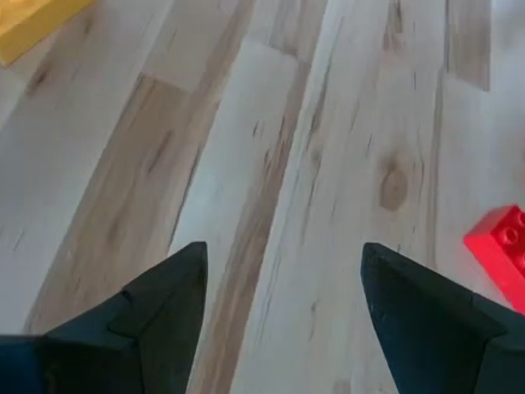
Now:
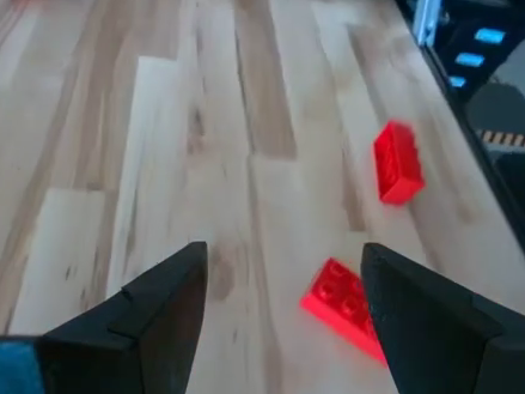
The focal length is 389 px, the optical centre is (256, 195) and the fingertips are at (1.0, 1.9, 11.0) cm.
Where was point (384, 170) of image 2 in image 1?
out of view
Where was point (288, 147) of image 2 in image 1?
[482, 75]
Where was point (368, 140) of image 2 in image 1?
out of view
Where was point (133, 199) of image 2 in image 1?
[324, 77]
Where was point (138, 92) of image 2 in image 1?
out of view
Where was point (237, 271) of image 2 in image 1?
[411, 185]
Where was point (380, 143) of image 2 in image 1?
out of view
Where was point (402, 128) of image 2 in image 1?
out of view
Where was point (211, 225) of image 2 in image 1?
[394, 131]
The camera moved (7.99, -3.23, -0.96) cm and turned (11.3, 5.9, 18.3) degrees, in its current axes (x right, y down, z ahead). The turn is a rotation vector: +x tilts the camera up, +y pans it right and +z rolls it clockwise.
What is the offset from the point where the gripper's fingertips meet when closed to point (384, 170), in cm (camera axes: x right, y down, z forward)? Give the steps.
In image 1: out of view, so can't triangulate
Depth by eye ≈ 31.0 cm
Right of the camera = (x - centre x) · depth / focal length = (384 - 256) · 31.0 / 389 = 10.2 cm
Down from the camera = (y - centre y) · depth / focal length = (170 - 195) · 31.0 / 389 = -2.0 cm
From the fingertips = (right, down, depth) - fingertips = (10.2, -2.0, 31.0) - (1.0, 1.9, 11.0) = (9.2, -3.9, 20.0) cm
Would closing now pinch that exact spot? no
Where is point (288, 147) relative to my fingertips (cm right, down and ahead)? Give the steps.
In image 1: (482, 75)
Lens distortion: small
Corrected for the turn = (482, 75) rotated by (-11.3, -5.9, -18.3) degrees = (390, 106)
Parallax in x = 390 - 288 = 102 px
Pixels from centre = 390 - 256 = 134 px
Depth = (focal length · move right - pixels from centre · move ahead) / parallax = (389 · 7.99 - 134 · (-0.96)) / 102 = (3108.11 - (-128.64)) / 102 = 3236.75 / 102 = 31.7 cm
Right of the camera = (x - centre x) · depth / focal length = (288 - 256) · 31.7 / 389 = 2.6 cm
Down from the camera = (y - centre y) · depth / focal length = (147 - 195) · 31.7 / 389 = -3.9 cm
From the fingertips = (right, down, depth) - fingertips = (2.6, -3.9, 31.7) - (1.0, 1.9, 11.0) = (1.6, -5.8, 20.7) cm
Would closing now pinch that exact spot? no
